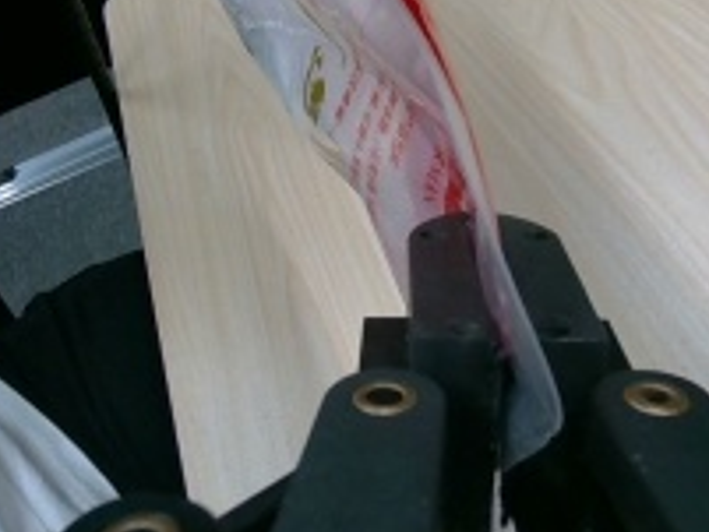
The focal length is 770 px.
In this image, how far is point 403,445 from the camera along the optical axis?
65mm

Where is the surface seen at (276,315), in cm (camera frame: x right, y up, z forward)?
(-3.4, -2.2, 35.0)

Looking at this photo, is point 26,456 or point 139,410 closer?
point 26,456

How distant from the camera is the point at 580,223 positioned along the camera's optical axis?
32.8cm

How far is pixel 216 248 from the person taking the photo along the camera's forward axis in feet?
1.261

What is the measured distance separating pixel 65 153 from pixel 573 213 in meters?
1.282

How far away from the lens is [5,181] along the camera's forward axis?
4.711ft

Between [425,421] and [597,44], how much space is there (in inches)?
14.29

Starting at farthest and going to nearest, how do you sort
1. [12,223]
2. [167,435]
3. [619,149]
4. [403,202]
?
1. [12,223]
2. [167,435]
3. [619,149]
4. [403,202]

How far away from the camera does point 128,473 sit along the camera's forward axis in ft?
1.327

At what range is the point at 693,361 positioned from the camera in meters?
0.279

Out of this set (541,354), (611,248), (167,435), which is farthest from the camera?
(167,435)

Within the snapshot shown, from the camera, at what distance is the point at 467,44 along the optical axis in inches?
16.32

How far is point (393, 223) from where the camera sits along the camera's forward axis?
0.498 feet

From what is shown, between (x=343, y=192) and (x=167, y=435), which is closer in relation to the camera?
(x=343, y=192)

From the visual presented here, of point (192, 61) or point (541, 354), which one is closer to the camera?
point (541, 354)

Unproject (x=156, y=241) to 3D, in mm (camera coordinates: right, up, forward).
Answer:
(-100, 13, 400)

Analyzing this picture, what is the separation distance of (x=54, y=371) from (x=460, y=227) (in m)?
0.388

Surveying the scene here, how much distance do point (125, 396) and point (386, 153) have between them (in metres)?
0.327

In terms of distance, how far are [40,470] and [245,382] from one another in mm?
111

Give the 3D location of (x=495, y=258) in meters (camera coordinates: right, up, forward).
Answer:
(0.017, 0.001, 0.090)

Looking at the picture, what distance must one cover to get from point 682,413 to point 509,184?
0.293m

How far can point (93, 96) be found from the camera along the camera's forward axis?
1509 millimetres
